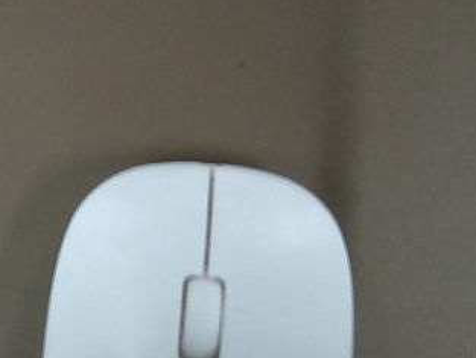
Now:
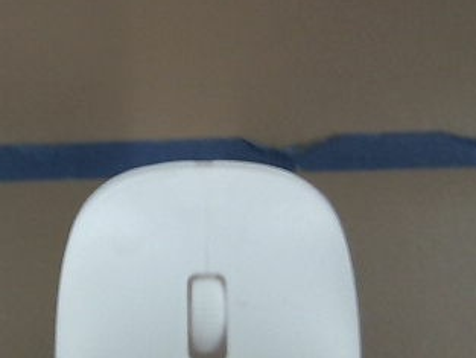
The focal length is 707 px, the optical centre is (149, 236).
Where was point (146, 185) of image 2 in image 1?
moved
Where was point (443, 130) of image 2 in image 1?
out of view
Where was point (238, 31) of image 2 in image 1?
out of view
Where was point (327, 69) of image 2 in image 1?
out of view
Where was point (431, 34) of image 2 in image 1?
out of view
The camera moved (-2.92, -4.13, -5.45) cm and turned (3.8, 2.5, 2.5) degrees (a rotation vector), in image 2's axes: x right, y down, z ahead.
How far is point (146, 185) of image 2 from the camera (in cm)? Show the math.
Same point in image 1: it moved, so can't triangulate
Estimated depth ≈ 13.7 cm
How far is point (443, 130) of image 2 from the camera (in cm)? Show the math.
Same point in image 1: out of view, so can't triangulate
Estimated depth ≈ 19.1 cm
